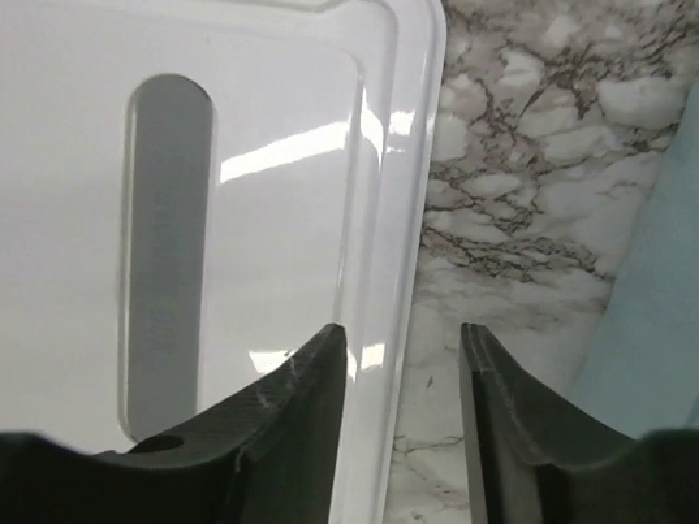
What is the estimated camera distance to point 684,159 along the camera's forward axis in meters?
0.217

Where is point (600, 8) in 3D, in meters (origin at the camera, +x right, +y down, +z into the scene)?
(0.109, -0.111, 0.231)

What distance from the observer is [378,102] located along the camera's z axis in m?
0.251

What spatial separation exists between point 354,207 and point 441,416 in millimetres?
112

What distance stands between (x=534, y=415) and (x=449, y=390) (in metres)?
0.197

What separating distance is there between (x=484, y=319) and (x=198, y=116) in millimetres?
160

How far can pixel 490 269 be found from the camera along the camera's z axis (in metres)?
0.260

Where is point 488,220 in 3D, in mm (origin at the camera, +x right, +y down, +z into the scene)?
(65, -19, 255)

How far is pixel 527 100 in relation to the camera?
0.796ft

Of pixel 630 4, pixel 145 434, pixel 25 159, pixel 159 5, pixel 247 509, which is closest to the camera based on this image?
pixel 247 509

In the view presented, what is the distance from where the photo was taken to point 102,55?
26.2cm

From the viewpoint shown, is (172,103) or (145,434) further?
(145,434)

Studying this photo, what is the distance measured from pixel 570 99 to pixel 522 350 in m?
0.119

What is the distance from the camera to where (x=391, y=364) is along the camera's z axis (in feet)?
0.900

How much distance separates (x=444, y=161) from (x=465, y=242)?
0.126 feet

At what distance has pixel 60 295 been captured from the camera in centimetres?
28.7

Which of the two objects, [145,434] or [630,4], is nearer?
[630,4]

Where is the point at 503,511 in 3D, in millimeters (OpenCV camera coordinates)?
(22, 35, 76)

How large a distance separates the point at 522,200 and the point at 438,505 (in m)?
0.162

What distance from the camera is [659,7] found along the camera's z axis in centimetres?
22.7

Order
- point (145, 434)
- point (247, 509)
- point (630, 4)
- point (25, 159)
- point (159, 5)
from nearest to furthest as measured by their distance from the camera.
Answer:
1. point (247, 509)
2. point (630, 4)
3. point (159, 5)
4. point (25, 159)
5. point (145, 434)

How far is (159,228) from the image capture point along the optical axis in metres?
0.274

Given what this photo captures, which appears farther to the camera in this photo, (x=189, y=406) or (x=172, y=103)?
(x=189, y=406)
